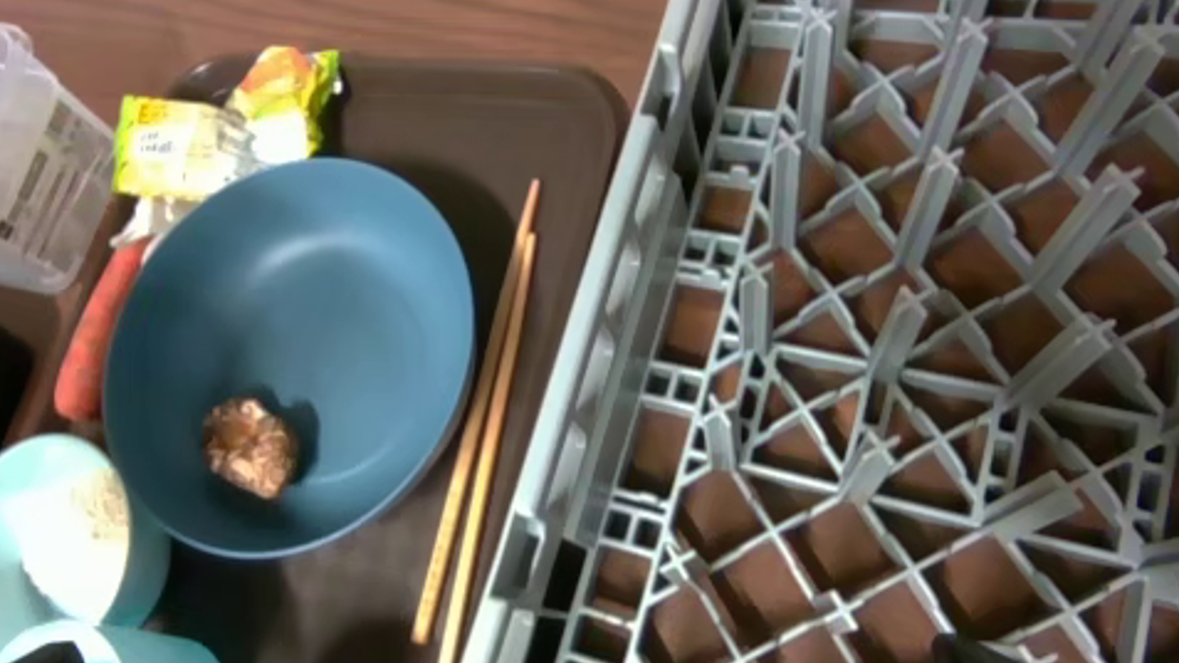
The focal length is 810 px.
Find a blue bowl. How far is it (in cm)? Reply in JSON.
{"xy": [302, 303], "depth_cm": 44.2}
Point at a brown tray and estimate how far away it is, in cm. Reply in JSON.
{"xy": [473, 129], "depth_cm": 44.5}
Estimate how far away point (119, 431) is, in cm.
40.5
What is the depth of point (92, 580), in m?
0.43
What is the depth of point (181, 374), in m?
0.44
